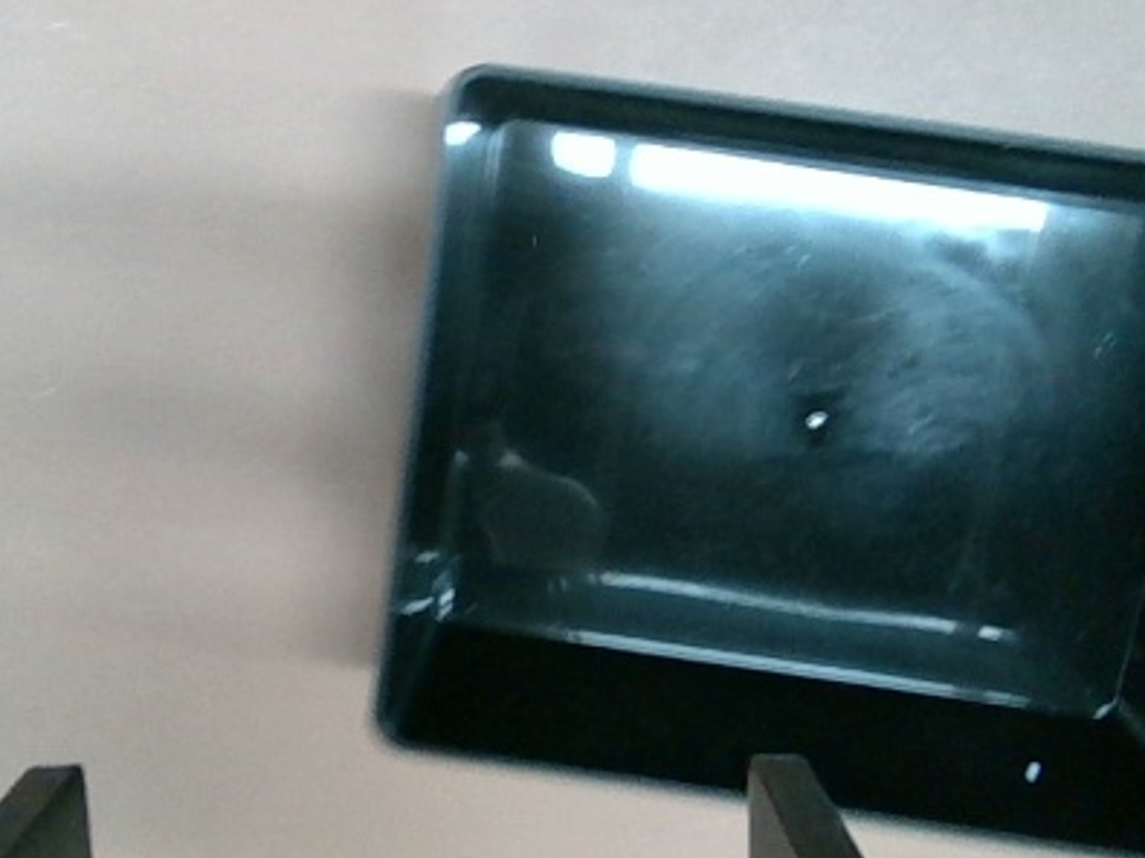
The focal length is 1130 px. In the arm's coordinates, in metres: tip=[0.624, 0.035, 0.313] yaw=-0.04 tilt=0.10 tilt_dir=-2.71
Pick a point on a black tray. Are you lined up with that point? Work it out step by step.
Black tray: pixel (929, 462)
Spot straight below the gripper: (525, 395)
Error right in the picture ≈ 0.168 m
Error up in the picture ≈ -0.028 m
Picture right, in the arm's axes = (cos(yaw), sin(yaw)) = (cos(-0.04), sin(-0.04)) = (0.999, -0.040)
Picture up, in the arm's axes = (-sin(yaw), cos(yaw)) = (0.040, 0.999)
Move = error right × picture right + error up × picture up = 0.168 × (0.999, -0.040) + (-0.028) × (0.040, 0.999) = (0.167, -0.035) m
New position = tip + move = (0.624, 0.035) + (0.167, -0.035) = (0.791, 0.000) m
Length of the move = √(0.167² + (-0.035)²) = 0.171 m
Lined up (within 0.02 m)? 0.171 ≥ 0.02, so no
